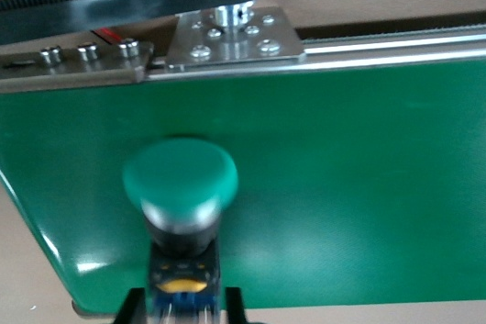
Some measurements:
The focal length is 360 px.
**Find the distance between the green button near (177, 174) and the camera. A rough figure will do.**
13 centimeters

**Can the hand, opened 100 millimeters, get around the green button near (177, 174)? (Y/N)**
Y

